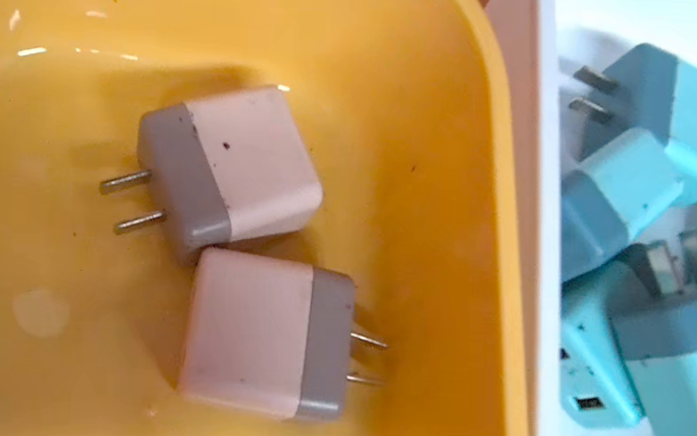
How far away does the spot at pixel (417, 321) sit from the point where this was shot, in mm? 178 millimetres.
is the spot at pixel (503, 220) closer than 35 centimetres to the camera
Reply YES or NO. YES.
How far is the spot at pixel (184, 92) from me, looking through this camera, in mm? 202 millimetres.
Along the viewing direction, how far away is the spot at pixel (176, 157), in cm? 17 centimetres.
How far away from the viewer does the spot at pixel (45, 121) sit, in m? 0.18 metres.
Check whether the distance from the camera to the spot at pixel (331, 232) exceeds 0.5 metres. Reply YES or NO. NO.
